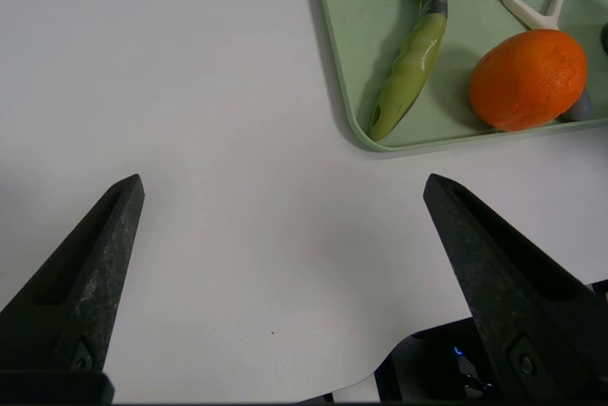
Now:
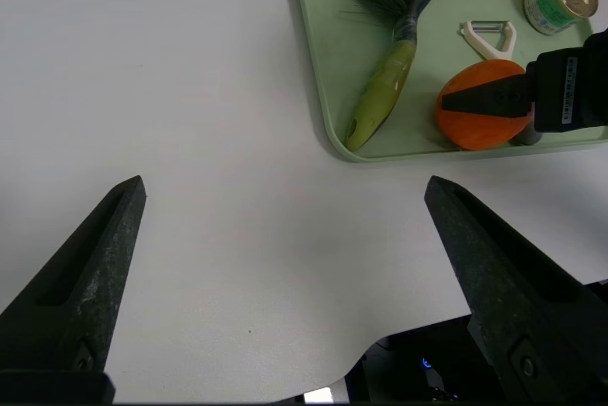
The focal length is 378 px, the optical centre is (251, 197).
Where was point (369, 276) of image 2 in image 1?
[396, 271]
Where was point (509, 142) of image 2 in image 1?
[555, 120]
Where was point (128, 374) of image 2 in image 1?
[153, 377]
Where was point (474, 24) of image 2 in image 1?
out of view
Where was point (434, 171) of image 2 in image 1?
[467, 156]
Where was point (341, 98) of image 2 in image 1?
[363, 82]
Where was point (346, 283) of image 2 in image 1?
[371, 280]
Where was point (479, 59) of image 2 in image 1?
[520, 27]
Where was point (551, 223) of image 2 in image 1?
[600, 206]
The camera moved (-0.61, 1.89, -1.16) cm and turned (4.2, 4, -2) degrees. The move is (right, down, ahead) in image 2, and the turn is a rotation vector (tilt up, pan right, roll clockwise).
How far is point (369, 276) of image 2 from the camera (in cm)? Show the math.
Same point in image 1: (396, 271)
Lens distortion: small
Corrected for the turn = (396, 271) rotated by (-4.2, -4, 2) degrees = (366, 303)
Disparity in y = 303 - 276 = 27 px
Pixels from centre = 303 - 197 = 106 px
Depth = (focal length * move down - pixels from centre * move ahead) / disparity = (378 * 1.89 - 106 * (-1.16)) / 27 = (714.42 - (-122.96)) / 27 = 837.38 / 27 = 31.0 cm
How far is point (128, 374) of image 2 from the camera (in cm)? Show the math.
Same point in image 1: (153, 377)
Lens distortion: small
Corrected for the turn = (153, 377) rotated by (-4.2, -4, 2) degrees = (113, 412)
Disparity in y = 412 - 374 = 38 px
Pixels from centre = 412 - 197 = 215 px
Depth = (focal length * move down - pixels from centre * move ahead) / disparity = (378 * 1.89 - 215 * (-1.16)) / 38 = (714.42 - (-249.4)) / 38 = 963.82 / 38 = 25.4 cm
